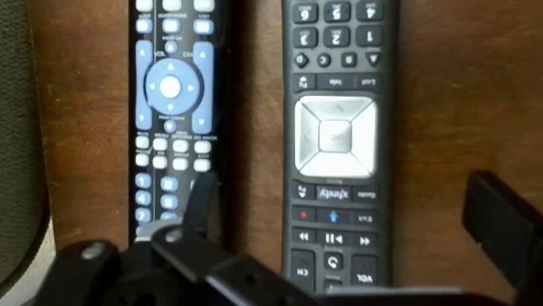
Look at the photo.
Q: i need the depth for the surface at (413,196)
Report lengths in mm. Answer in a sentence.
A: From where the picture was taken, the surface at (413,196) is about 217mm away.
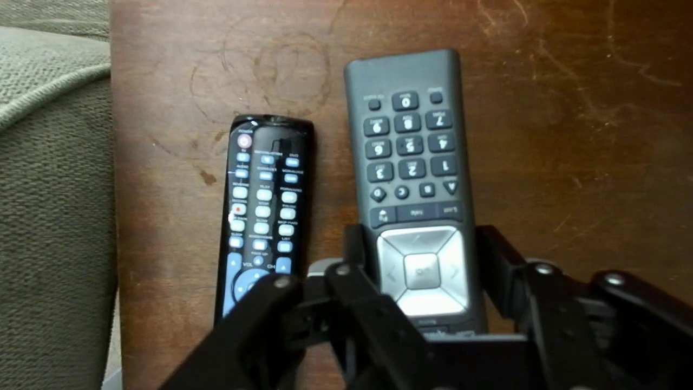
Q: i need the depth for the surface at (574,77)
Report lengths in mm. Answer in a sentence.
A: From where the picture was taken, the surface at (574,77) is about 260mm away.
